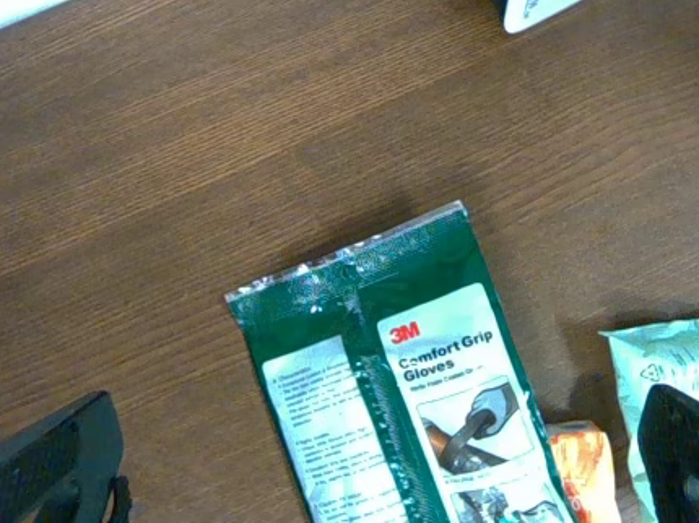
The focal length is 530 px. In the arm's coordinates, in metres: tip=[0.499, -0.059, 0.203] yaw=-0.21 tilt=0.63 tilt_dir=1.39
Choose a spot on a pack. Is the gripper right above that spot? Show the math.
Pack: at (399, 392)
Where the gripper would land: (387, 356)
Offset right in the image ≈ 0.006 m
Offset up in the image ≈ -0.018 m
Image right, in the arm's axes = (cos(yaw), sin(yaw)) = (cos(-0.21), sin(-0.21)) = (0.978, -0.208)
Image up, in the arm's axes = (-sin(yaw), cos(yaw)) = (0.208, 0.978)
Move = offset right · image right + offset up · image up = 0.006 · (0.978, -0.208) + (-0.018) · (0.208, 0.978) = (0.002, -0.019) m
Goal = tip + move = (0.499, -0.059) + (0.002, -0.019) = (0.501, -0.078) m
Distance to move = √(0.002² + (-0.019)²) = 0.019 m
Lined up (within 0.02 m)? 0.019 < 0.02, so yes
